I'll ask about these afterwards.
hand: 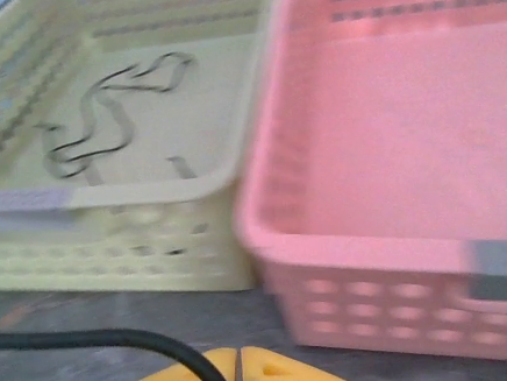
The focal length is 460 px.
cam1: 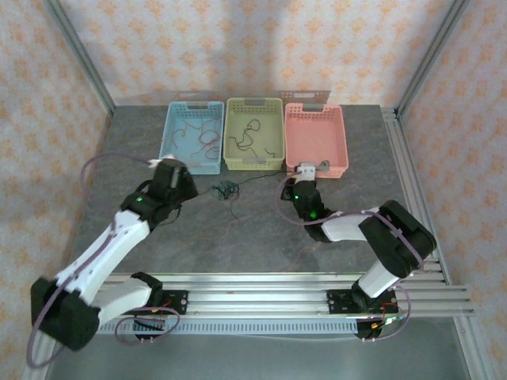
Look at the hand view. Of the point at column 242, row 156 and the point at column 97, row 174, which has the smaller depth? the point at column 242, row 156
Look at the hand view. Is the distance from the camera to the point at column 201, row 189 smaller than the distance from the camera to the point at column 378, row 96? yes
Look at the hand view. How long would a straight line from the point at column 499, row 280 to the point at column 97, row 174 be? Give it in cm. 25.4 cm
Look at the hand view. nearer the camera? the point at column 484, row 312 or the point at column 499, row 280 the point at column 499, row 280
